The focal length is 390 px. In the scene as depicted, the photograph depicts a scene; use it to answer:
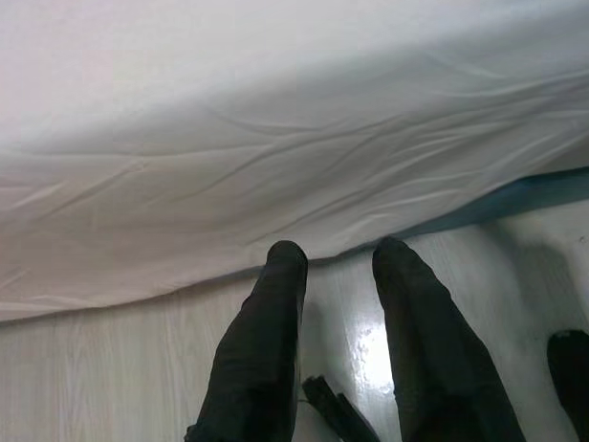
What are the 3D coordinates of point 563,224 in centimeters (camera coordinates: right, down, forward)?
(39.0, 0.5, 55.6)

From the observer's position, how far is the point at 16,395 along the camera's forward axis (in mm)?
625

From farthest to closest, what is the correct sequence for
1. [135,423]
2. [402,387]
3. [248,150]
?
[135,423] > [248,150] > [402,387]

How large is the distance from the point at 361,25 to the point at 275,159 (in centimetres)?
8.4

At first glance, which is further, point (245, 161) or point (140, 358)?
point (140, 358)

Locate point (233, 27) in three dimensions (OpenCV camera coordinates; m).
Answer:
(-0.030, -0.096, 0.193)

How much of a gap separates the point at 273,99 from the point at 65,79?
11.0 cm

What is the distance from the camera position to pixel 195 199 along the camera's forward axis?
0.249m

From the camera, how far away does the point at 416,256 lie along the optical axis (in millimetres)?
89

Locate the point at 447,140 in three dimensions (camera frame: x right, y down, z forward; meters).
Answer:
(0.094, -0.050, 0.237)

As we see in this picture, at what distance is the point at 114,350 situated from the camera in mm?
616

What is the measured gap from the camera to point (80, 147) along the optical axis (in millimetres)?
205

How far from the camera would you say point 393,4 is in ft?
0.596

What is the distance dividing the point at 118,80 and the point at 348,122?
121mm

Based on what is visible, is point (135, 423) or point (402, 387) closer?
point (402, 387)

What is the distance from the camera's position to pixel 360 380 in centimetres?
54.1

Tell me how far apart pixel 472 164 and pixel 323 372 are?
0.391 metres

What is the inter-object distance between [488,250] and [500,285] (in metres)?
0.052

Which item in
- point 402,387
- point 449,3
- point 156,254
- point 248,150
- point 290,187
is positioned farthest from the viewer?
point 156,254

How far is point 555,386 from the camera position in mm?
504

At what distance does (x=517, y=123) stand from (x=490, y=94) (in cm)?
4.1

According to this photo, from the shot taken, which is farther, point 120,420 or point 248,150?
point 120,420

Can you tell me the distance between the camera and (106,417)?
589 millimetres
